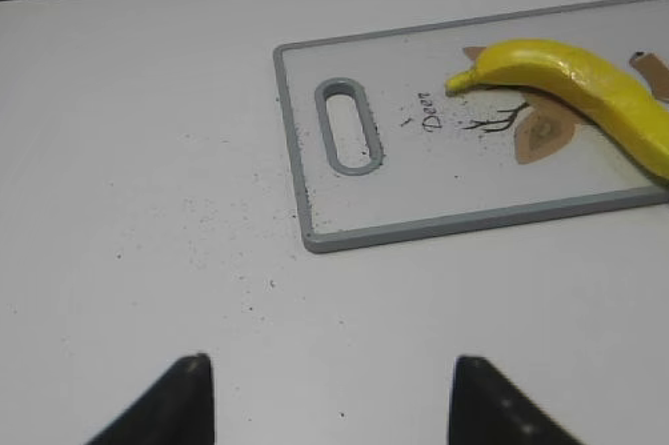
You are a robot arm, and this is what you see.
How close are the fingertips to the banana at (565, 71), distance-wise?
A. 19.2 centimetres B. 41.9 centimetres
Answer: B
